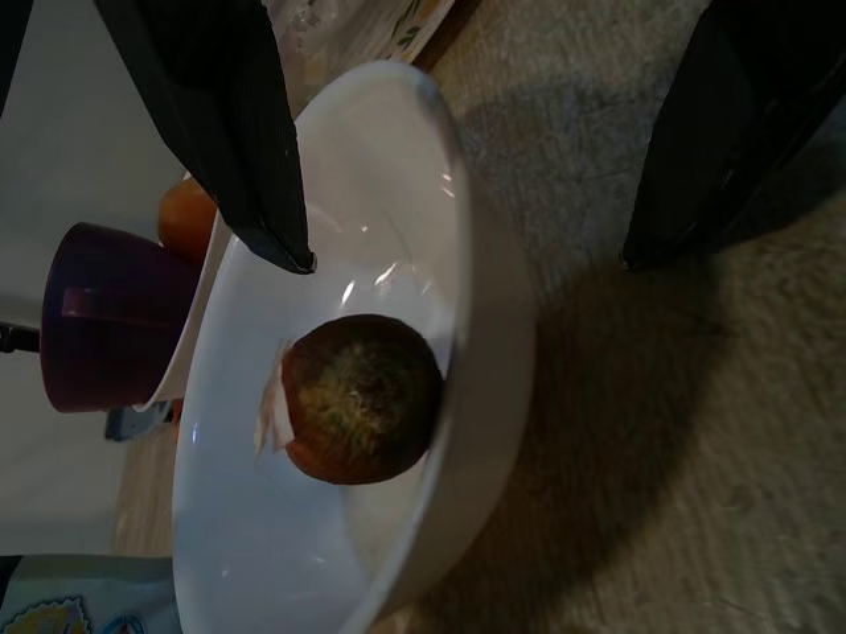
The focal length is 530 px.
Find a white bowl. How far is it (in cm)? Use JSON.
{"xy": [311, 542], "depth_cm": 16.0}
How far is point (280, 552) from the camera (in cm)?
15.8
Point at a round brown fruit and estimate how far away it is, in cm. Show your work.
Location: (358, 399)
Edges: (343, 317), (371, 482)
Size in the image = sqrt((371 - 343)^2 + (482 - 317)^2) = 167 px
Real size: about 2.6 cm
Depth = focal length * real size / size in the image = 530 * 2.6 / 167 = 8.3 cm
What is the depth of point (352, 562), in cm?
14.8
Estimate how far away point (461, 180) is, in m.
0.088
